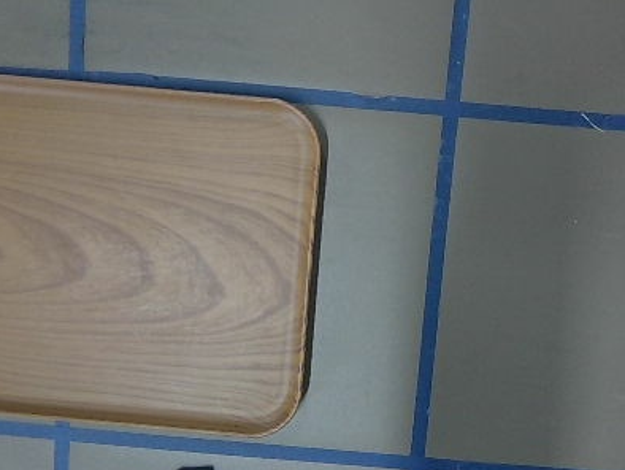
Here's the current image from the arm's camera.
How far off is the point at [29, 104] from whoever took this picture (centimetres)? Format: JSON
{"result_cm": 49.3}
From the camera, how far is the tray seen at [89, 250] (centimetres)? Format: JSON
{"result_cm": 50.2}
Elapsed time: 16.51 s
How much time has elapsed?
16.51 s
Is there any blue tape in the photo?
Yes, there is.
Distance between the point at [600, 361] and the tray seen at [89, 250] please
Measure in centimetres. Format: JSON
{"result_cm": 34.8}
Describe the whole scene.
A wood-grain tray with rounded corners extends in from the left side of the photo. It rests on a grey surface marked with strips of blue tape that form a grid. A small dark object just shows at the bottom edge.
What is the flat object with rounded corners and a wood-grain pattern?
It is a wooden-looking tray.
Find out if the point at [151, 140] is farther than 100 cm from the camera
Format: JSON
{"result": false}
